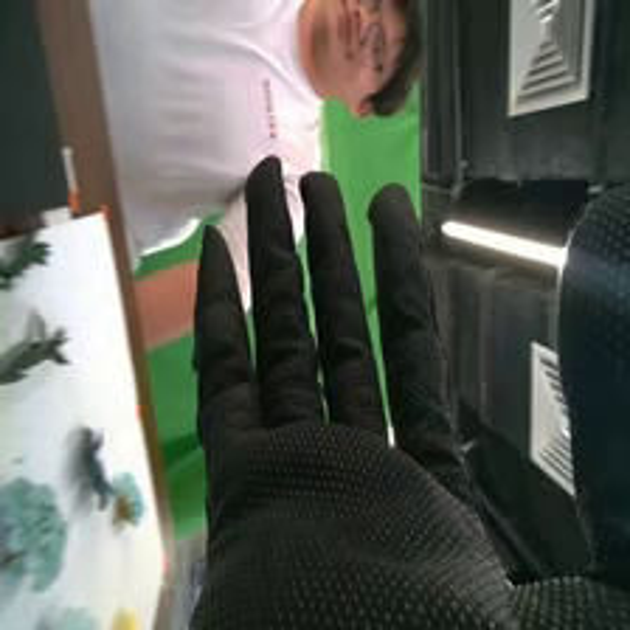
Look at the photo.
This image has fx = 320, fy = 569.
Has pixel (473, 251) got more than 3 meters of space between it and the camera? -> No
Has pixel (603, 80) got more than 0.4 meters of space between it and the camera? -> Yes
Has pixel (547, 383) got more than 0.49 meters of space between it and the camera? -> Yes
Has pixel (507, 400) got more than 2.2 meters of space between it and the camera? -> No
